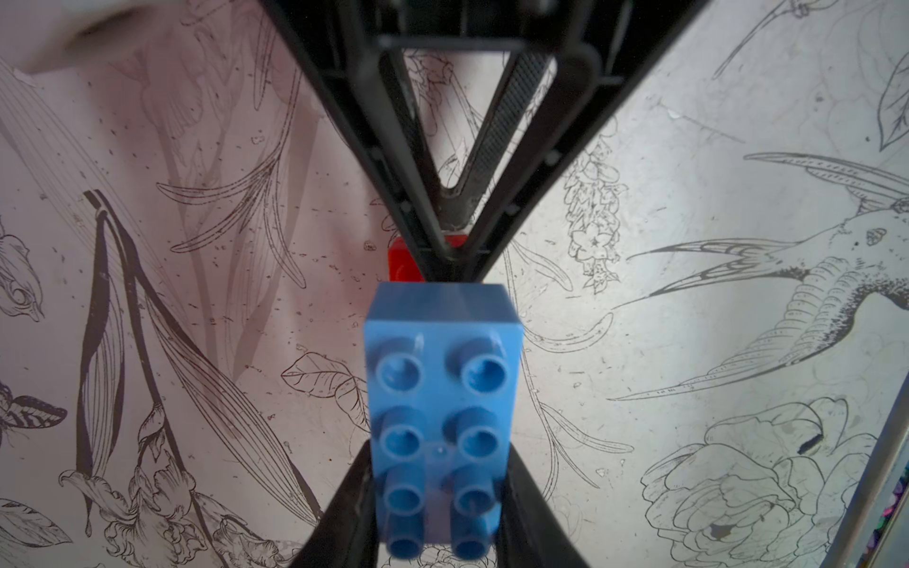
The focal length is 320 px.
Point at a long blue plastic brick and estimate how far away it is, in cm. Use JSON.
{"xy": [443, 334], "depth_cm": 6.1}
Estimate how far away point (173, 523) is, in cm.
22.9
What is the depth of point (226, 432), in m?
0.20
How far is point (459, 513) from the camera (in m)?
0.07
